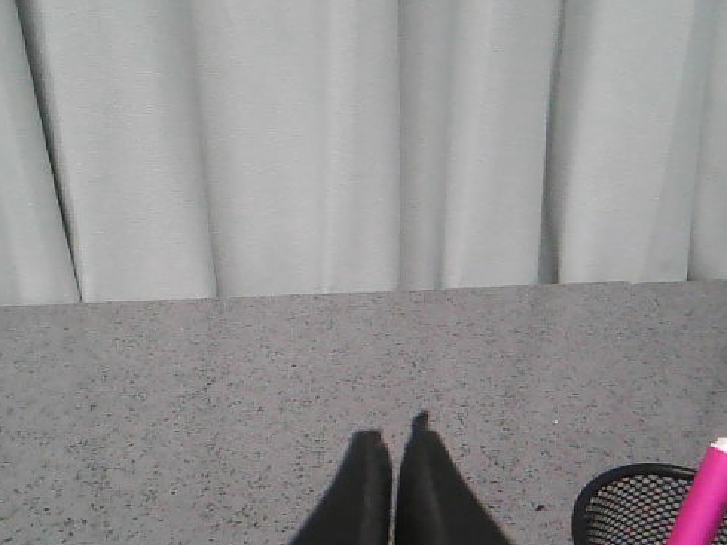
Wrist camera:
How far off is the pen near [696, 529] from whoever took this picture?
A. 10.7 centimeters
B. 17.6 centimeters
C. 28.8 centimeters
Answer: C
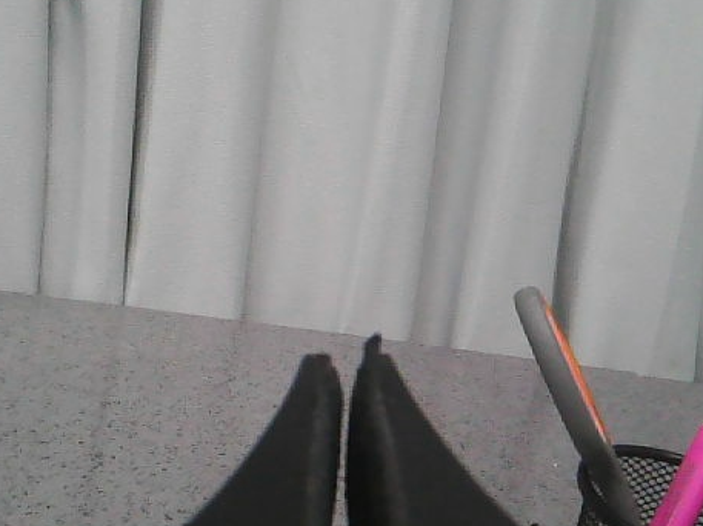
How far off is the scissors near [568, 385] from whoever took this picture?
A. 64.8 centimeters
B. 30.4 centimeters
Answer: B
